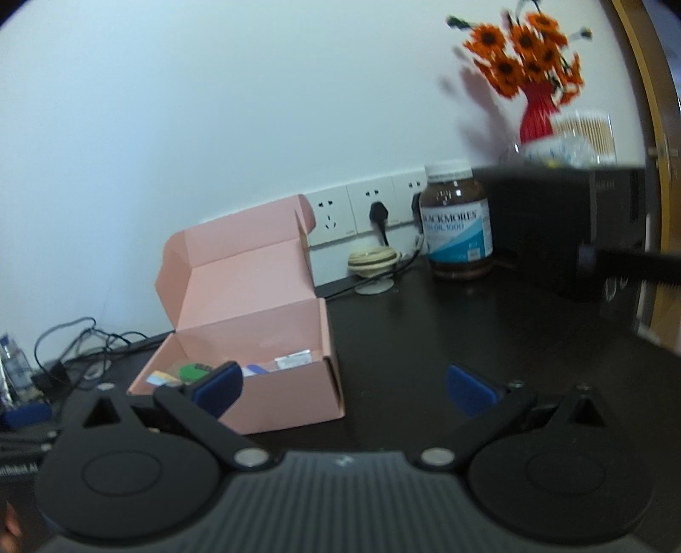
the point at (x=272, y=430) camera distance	0.227m
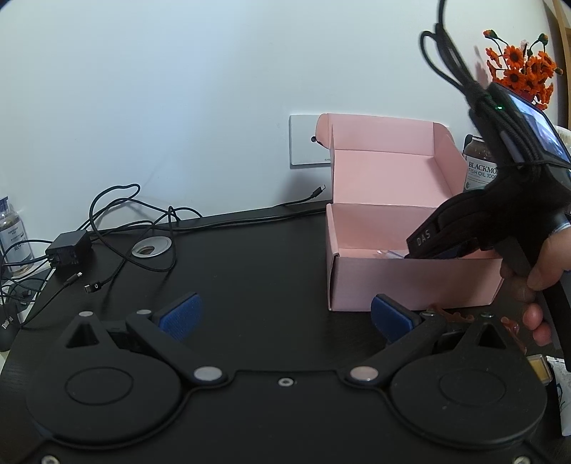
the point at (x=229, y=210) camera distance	0.458m
